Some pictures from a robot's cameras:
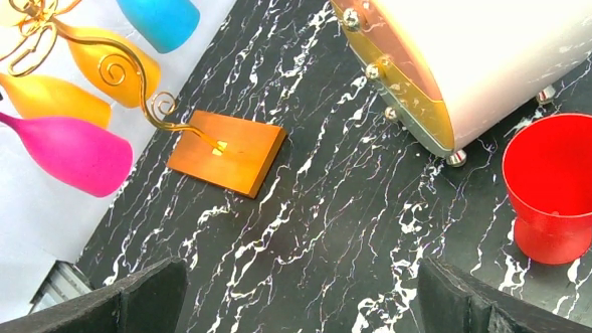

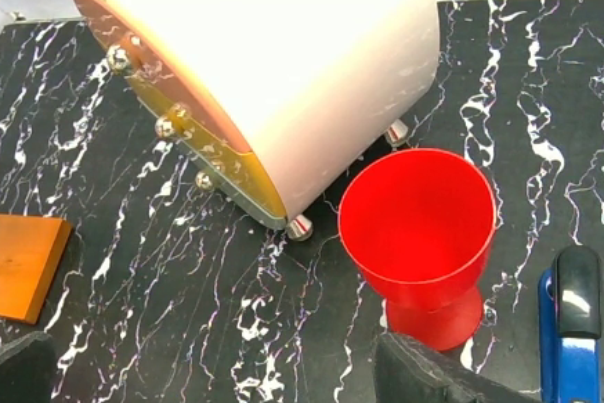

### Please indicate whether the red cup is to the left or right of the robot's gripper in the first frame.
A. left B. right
B

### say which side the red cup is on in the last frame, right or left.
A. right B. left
A

